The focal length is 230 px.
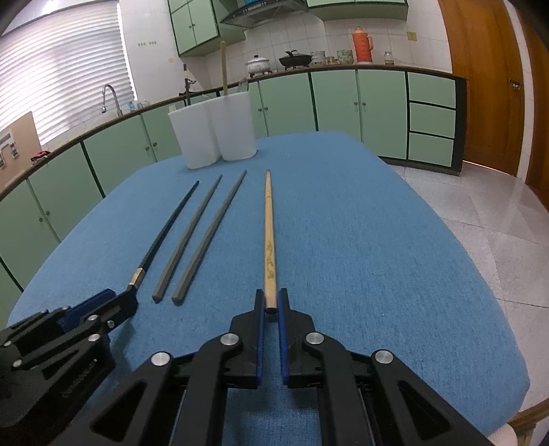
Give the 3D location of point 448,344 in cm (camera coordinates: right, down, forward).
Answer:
(9.6, 6.4, 8.0)

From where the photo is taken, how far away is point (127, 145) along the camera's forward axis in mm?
1269

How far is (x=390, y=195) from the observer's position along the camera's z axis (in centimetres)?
21.7

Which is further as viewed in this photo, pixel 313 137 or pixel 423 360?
pixel 313 137

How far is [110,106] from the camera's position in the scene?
1432 mm

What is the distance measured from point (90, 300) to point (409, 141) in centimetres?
187.2

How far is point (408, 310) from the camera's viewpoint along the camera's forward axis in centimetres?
10.7

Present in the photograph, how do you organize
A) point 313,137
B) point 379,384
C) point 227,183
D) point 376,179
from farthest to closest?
1. point 313,137
2. point 227,183
3. point 376,179
4. point 379,384

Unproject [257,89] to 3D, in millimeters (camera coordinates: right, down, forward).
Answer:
(-147, -1206, 1749)

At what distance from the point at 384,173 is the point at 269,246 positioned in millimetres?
198

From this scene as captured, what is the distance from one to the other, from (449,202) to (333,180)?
1284 millimetres

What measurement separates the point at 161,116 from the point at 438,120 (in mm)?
2090

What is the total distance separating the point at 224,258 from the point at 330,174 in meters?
0.18

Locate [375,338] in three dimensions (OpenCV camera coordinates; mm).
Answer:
(54, 60, 98)

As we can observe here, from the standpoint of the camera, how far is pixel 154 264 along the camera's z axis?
0.604 ft

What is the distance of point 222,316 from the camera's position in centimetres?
12.9

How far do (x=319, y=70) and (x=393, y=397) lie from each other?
1.88m

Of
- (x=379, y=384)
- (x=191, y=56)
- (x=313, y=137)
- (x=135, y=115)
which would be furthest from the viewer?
(x=191, y=56)

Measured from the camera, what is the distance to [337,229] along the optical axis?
0.602ft

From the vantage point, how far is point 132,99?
1641mm

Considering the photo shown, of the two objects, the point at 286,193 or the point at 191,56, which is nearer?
the point at 286,193

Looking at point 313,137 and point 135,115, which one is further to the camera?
point 135,115

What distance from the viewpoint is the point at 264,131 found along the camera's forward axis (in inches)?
78.08
